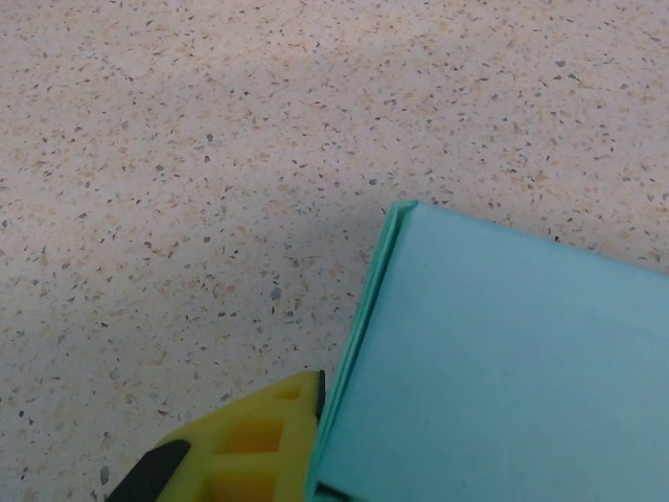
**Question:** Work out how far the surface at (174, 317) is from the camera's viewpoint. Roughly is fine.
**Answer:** 16 centimetres from the camera.

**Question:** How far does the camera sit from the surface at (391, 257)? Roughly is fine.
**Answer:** 6 centimetres or so.

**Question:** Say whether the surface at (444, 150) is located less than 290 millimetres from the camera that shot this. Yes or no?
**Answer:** Yes

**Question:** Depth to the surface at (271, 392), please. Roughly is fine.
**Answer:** About 8 centimetres from the camera.

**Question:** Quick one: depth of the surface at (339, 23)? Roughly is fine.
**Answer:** It's roughly 21 centimetres from the lens.

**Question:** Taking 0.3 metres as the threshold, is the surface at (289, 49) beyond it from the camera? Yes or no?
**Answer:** No

